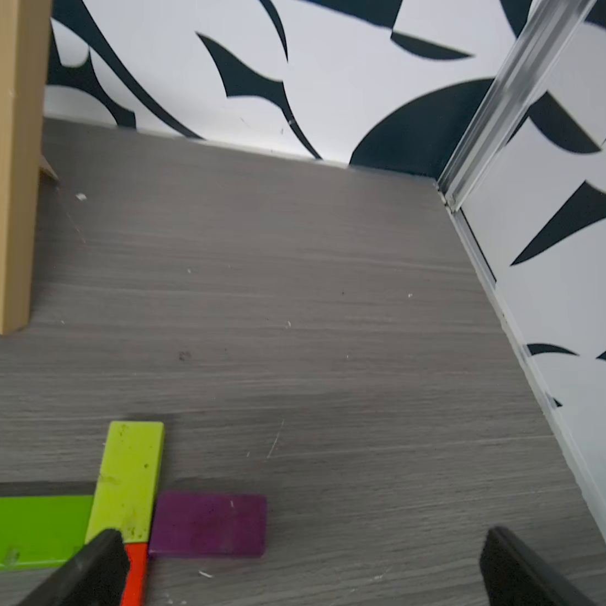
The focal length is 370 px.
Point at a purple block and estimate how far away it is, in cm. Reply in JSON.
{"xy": [203, 525], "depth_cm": 19.8}
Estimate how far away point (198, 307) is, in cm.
28.9
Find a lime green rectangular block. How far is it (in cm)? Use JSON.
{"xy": [5, 532], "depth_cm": 17.5}
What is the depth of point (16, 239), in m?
0.210
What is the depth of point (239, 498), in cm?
21.0
